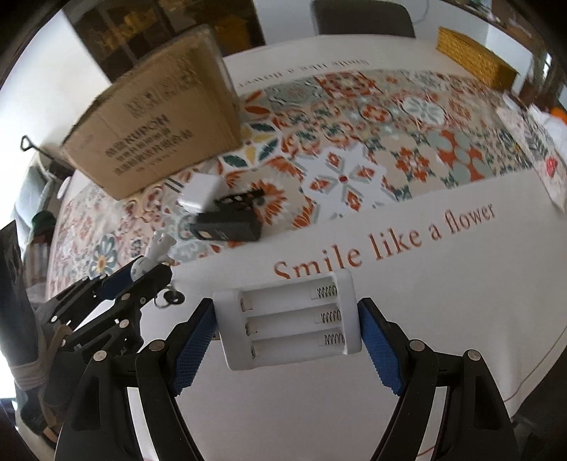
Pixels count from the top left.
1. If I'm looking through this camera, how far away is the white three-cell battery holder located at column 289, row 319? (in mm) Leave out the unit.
109
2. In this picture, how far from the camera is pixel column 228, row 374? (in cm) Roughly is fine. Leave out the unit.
17
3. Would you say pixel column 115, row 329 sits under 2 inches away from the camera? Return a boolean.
false
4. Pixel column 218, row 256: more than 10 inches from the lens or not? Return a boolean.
false
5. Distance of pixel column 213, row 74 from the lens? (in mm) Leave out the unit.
169
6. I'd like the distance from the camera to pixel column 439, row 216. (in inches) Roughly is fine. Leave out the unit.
7
